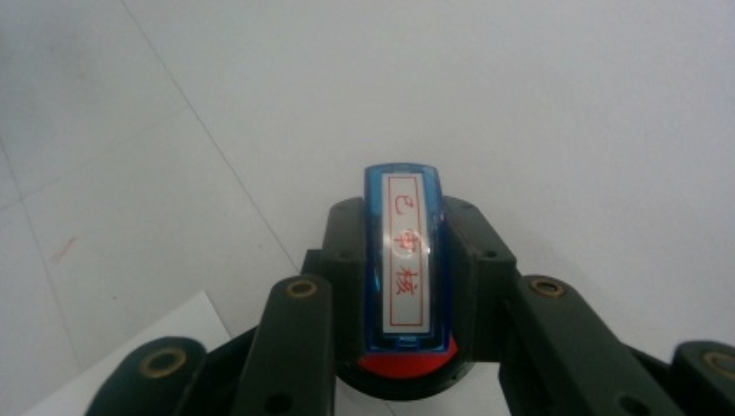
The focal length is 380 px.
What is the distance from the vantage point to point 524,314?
0.219ft

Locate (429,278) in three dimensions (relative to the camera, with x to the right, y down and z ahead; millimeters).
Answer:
(14, 16, 85)

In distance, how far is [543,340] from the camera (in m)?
0.059

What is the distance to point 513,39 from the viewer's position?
0.209 m

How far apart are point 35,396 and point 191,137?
0.125m

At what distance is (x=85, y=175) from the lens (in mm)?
186

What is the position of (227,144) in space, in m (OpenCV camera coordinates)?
(-0.069, -0.032, 0.189)

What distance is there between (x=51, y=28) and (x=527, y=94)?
28.6cm

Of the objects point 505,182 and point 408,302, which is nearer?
point 408,302

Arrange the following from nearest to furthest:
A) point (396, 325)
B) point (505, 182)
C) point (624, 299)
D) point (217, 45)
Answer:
point (396, 325) < point (624, 299) < point (505, 182) < point (217, 45)

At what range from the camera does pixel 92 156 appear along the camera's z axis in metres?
0.191

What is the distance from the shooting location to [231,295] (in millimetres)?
157

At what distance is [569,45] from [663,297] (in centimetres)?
13.7

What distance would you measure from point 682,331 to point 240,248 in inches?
7.03

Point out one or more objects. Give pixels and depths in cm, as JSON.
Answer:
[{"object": "white counter", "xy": [539, 104], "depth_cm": 18.9}, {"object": "blue-and-red stamp", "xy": [408, 267], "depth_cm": 8.5}]

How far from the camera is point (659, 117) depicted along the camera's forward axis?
18.1 cm

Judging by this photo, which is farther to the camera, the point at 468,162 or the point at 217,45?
the point at 217,45

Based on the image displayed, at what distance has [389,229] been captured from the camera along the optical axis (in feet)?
0.289
